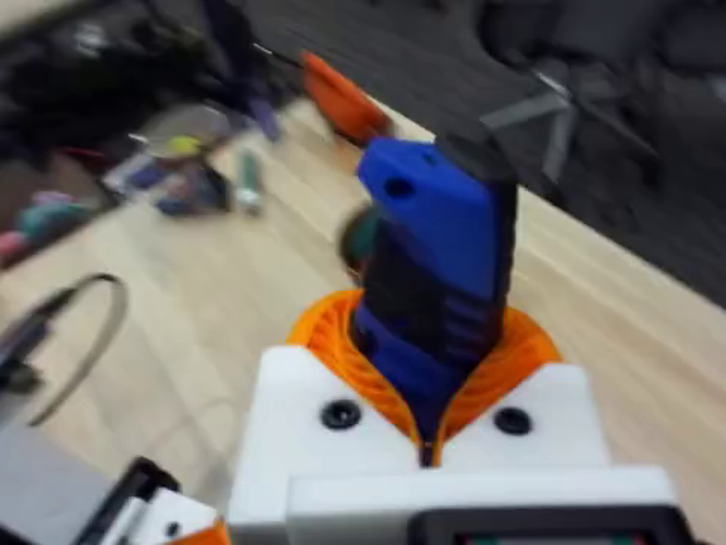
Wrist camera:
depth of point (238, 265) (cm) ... 82.3
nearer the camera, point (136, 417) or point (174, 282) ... point (136, 417)
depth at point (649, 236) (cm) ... 182.3
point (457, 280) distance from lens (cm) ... 15.3
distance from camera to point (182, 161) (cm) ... 100.4
